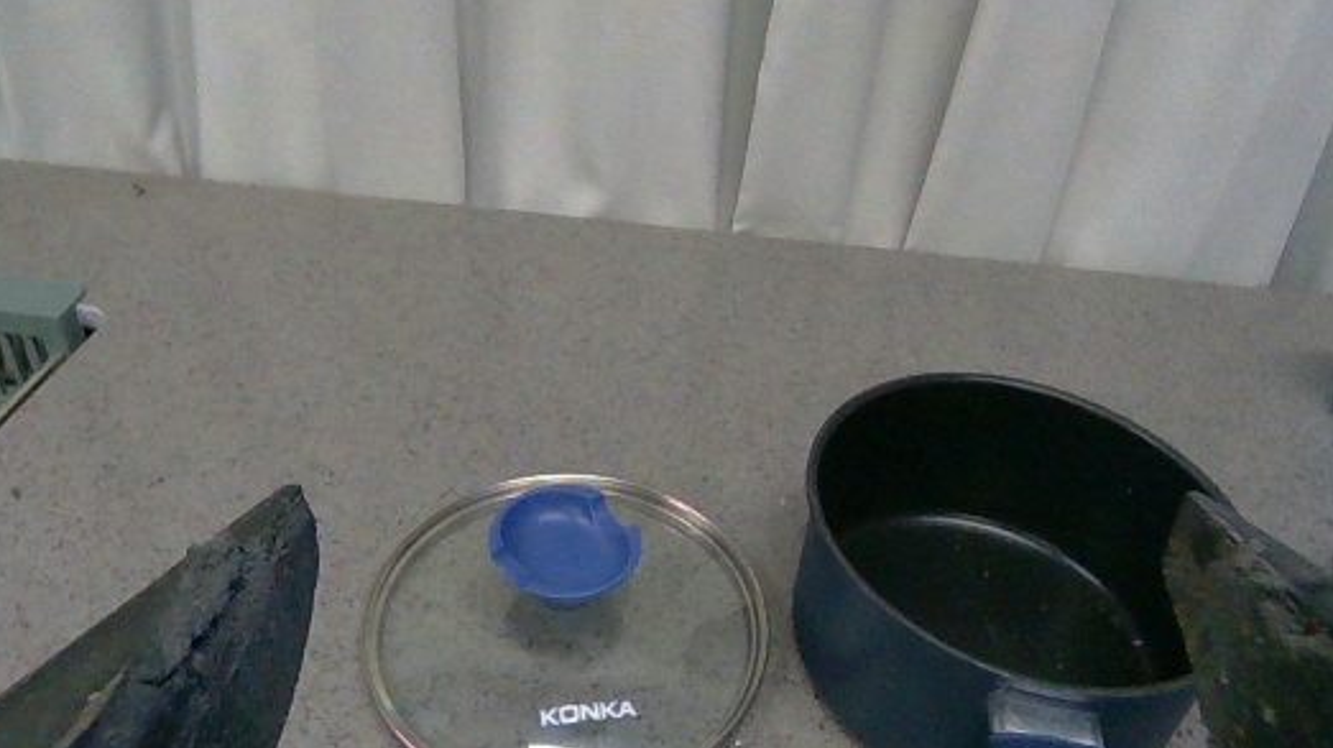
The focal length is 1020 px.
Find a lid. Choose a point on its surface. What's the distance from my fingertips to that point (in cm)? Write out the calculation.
Where the fingertips would meet: pixel (742, 523), depth ≈ 10.2 cm
Lid: pixel (568, 642), depth ≈ 42.0 cm
Forward = object depth − fingertip depth = 42.0 − 10.2 = 31.8 cm
Right of the fingertips ≈ -3.9 cm
Down from the fingertips ≈ 10.7 cm
Straight-line distance = √(forward² + right² + down²) = √(31.8² + (-3.9)² + 10.7²) = 33.8 cm
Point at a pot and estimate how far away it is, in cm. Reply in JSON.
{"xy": [951, 667], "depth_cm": 32.5}
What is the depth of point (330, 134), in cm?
72.4
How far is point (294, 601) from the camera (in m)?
0.092
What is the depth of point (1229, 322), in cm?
68.4
